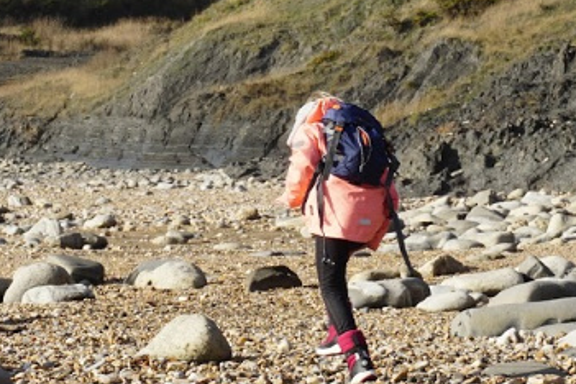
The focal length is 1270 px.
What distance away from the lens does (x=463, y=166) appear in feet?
62.3

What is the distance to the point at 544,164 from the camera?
58.6ft

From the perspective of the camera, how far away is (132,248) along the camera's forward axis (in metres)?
14.1

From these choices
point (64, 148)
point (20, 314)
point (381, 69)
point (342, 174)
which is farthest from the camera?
point (64, 148)

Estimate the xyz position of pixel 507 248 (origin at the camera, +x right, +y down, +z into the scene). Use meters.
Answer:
(2.24, 0.58, 12.98)

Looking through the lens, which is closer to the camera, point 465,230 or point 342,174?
point 342,174

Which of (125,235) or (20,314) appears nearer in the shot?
(20,314)

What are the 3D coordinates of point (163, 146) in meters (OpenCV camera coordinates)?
(-2.98, -1.08, 30.25)

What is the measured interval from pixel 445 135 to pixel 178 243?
6411 mm

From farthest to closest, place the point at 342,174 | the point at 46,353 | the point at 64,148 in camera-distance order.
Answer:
the point at 64,148 > the point at 46,353 > the point at 342,174

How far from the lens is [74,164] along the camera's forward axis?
1190 inches

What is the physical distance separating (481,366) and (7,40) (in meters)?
42.5

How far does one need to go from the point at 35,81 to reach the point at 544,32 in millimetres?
18135

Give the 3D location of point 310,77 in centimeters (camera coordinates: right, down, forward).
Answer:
(53, -263, 2917)

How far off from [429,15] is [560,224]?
15518 millimetres

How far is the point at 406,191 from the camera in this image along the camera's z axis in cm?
1877

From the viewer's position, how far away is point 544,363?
253 inches

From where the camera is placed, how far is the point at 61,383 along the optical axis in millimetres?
6345

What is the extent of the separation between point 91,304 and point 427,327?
256cm

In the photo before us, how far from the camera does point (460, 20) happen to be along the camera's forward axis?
28026 mm

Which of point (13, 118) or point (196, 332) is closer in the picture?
point (196, 332)

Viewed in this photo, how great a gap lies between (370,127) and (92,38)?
4278 cm

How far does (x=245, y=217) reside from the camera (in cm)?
1709
